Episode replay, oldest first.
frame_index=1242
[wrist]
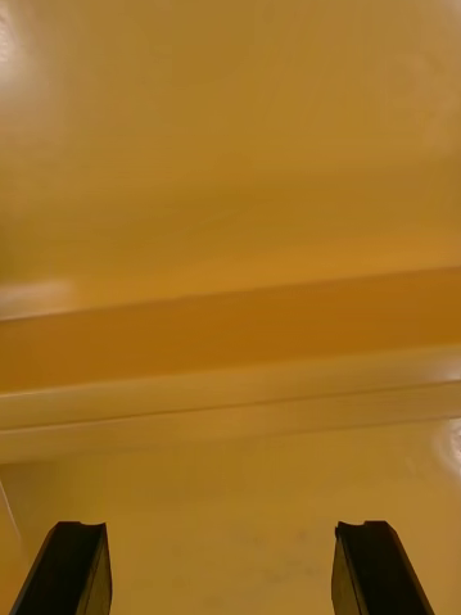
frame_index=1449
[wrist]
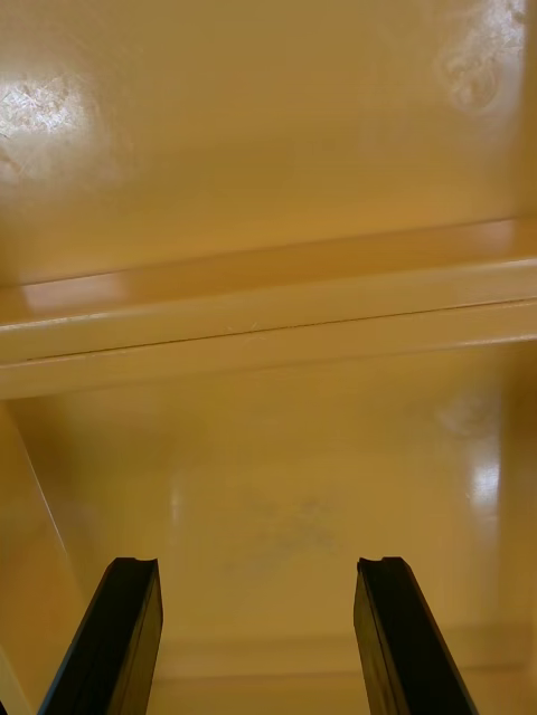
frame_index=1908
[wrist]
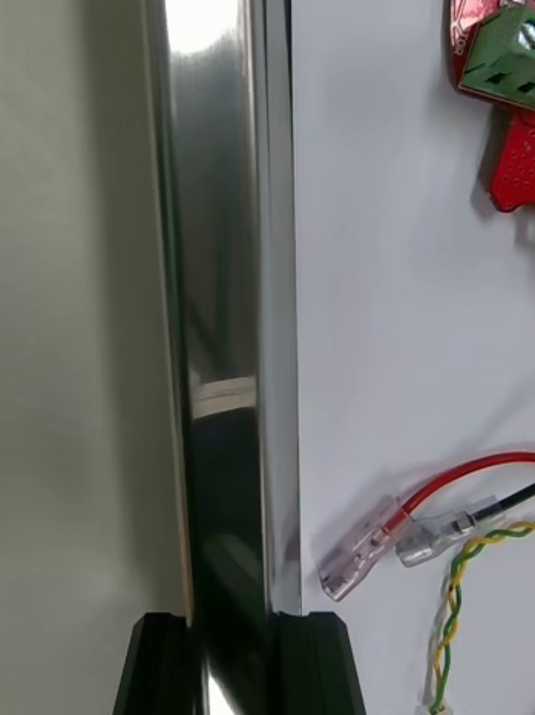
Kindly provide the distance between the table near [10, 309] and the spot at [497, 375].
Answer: 92 millimeters
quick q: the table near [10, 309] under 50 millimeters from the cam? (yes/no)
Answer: no
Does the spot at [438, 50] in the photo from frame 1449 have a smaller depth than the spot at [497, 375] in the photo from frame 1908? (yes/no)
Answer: no
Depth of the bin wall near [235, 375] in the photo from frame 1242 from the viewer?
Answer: 180 millimeters
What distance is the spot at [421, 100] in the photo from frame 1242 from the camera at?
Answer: 205 millimeters
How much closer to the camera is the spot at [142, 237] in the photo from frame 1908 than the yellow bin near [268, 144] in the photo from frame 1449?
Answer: 98 millimeters
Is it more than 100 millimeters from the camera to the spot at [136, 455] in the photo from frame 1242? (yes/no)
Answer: yes
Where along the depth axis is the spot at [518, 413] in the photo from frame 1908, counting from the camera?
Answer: 126 millimeters
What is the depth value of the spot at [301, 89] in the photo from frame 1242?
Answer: 204 millimeters
